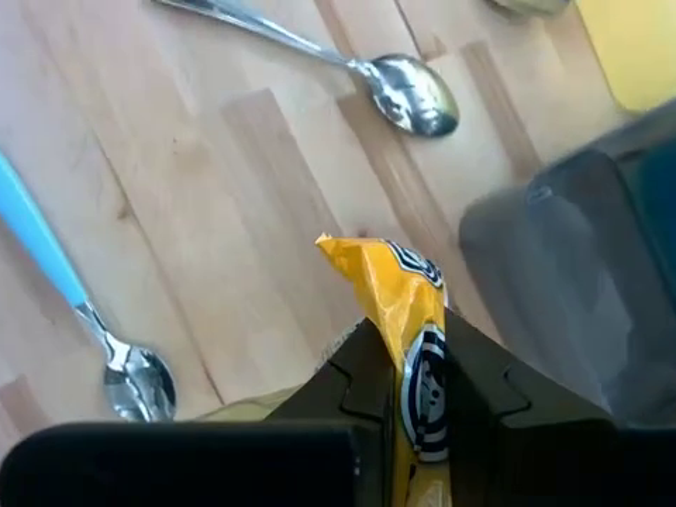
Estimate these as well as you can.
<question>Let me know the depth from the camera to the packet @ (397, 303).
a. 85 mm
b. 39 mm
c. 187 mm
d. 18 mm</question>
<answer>a</answer>
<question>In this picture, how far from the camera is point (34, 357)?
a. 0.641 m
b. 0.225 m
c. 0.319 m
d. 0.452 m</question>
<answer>b</answer>
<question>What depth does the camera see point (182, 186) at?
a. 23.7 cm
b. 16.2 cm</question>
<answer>a</answer>
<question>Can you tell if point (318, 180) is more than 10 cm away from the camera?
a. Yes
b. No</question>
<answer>a</answer>
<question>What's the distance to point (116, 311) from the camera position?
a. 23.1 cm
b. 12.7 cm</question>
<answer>a</answer>
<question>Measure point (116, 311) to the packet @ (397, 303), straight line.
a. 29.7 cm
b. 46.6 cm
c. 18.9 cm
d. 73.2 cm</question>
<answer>c</answer>
